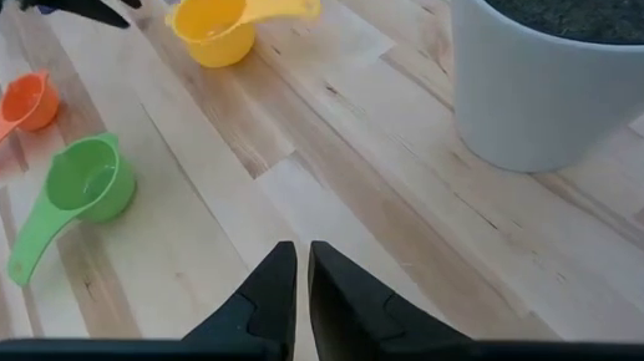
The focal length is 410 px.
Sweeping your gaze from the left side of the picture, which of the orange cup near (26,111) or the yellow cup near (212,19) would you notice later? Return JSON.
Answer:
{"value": "the yellow cup"}
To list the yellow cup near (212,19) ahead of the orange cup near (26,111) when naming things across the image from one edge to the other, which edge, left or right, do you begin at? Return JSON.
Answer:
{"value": "right"}
